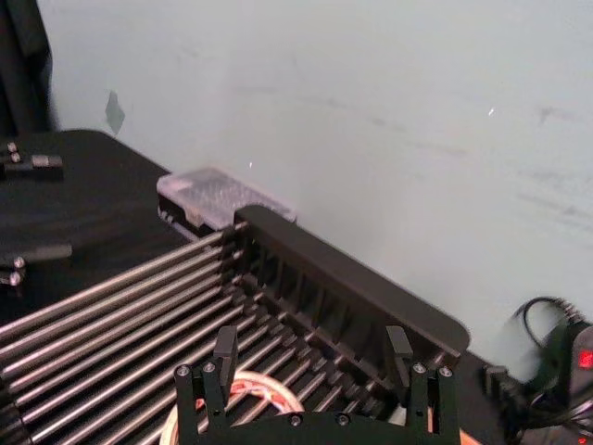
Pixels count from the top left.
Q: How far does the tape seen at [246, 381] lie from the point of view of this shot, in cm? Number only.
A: 26.4
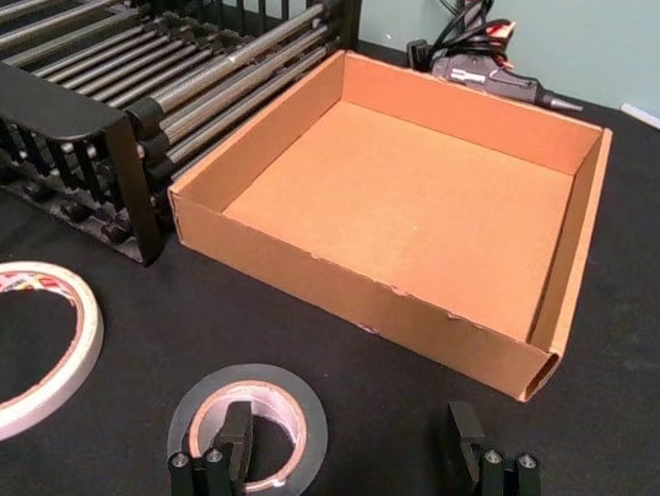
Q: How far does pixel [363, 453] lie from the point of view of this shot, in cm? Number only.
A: 19.8
